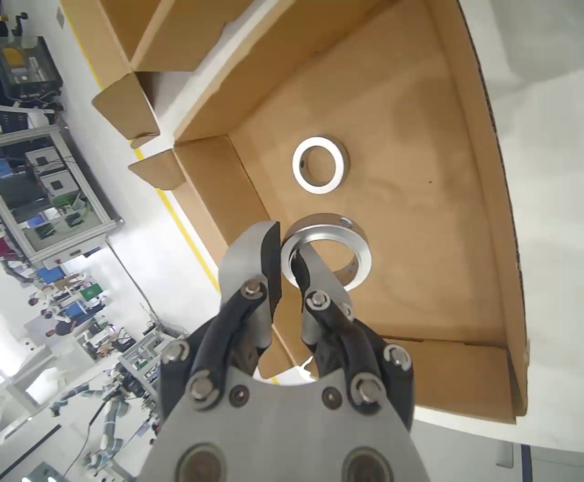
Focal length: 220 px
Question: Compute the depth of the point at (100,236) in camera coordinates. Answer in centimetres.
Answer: 252.1 cm

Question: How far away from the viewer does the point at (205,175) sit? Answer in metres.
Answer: 0.232 m

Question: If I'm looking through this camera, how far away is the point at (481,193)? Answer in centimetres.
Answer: 14.9 cm

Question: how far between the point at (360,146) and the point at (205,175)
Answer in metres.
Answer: 0.157 m

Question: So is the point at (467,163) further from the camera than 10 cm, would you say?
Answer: Yep

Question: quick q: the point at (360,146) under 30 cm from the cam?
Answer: Yep

